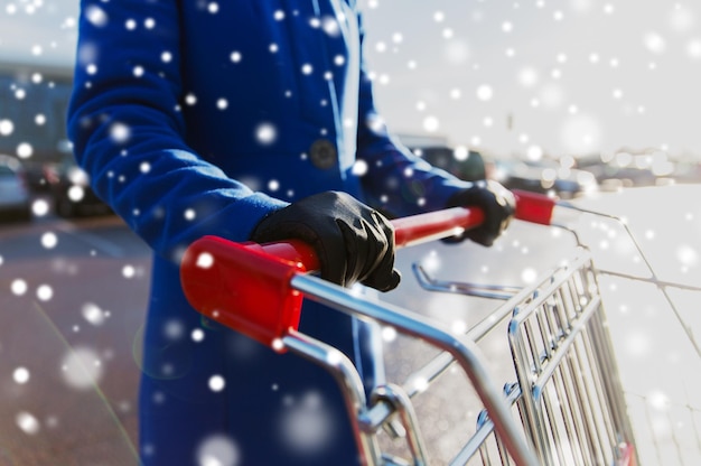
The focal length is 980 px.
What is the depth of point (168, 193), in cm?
110.4
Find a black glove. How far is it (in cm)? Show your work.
Location: (338, 238)
Edges: (276, 211), (399, 273)
Apparent span = sqrt((399 - 276)^2 + (273 - 211)^2) = 138 px
Actual span: about 14.4 cm
Distance from the camera = focal length * actual span / apparent span = 980 * 14.4 / 138 = 102.3 cm
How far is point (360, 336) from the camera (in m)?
1.448
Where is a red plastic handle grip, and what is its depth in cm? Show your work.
Location: (271, 270)
Edges: (187, 297), (550, 199)
Apparent span = sqrt((550 - 187)^2 + (297 - 199)^2) = 376 px
Actual span: about 36.5 cm
Distance from the camera = focal length * actual span / apparent span = 980 * 36.5 / 376 = 95.1 cm
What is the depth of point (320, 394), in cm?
136.5
